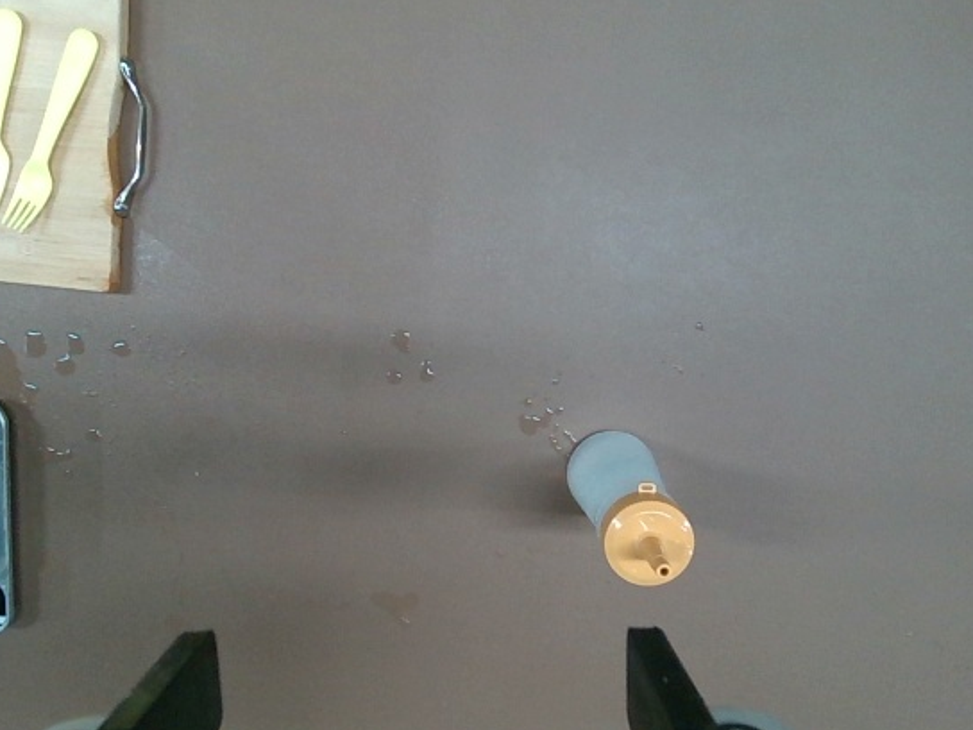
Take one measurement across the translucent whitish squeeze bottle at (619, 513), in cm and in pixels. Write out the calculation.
Physical span ≈ 4.6 cm
Edge pixels: (596, 526), (664, 490)
Span in pixels = √((664 - 596)² + (526 - 490)²) = 77 px
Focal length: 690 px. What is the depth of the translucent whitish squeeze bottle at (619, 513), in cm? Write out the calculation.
Distance = focal length · physical span / span in pixels = 690 · 4.6 / 77 = 41.2 cm
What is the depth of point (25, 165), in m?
0.529
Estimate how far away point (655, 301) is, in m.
0.542
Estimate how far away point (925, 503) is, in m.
0.554
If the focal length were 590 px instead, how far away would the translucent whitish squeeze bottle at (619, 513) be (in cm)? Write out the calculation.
Distance = focal length · physical span / span in pixels = 590 · 4.6 / 77 = 35.2 cm
